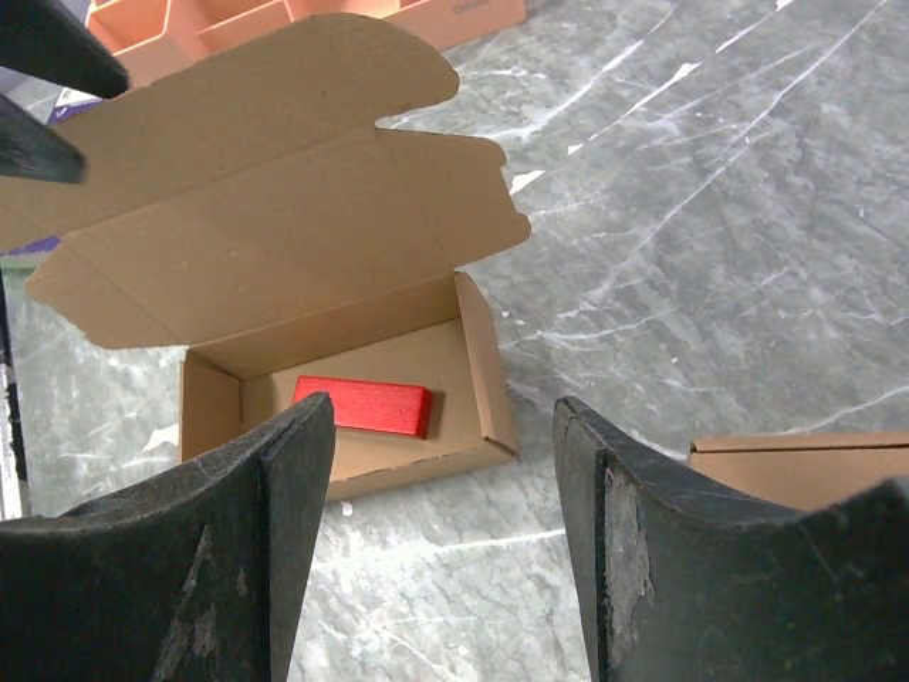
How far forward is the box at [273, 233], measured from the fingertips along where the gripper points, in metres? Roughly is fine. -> Approx. 0.12 m
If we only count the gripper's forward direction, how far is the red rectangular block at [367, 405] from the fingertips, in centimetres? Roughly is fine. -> Approx. 9 cm
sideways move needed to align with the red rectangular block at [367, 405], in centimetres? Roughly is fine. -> Left: 5 cm
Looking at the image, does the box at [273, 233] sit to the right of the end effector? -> No
